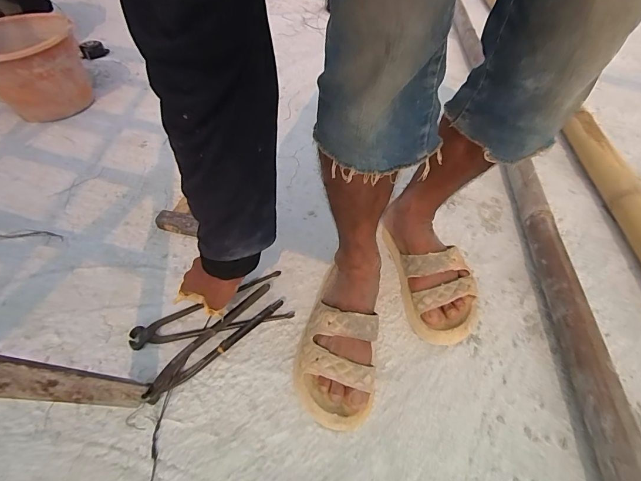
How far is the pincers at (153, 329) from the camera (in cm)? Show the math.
Endpoints: (128, 335), (280, 275)
True size ≈ 25.9 cm
Apparent size = √((280 − 128)² + (335 − 275)²) = 163 px
Focal length ≈ 360 px
Depth = focal length × true size / apparent size = 360 × 25.9 / 163 = 57.2 cm
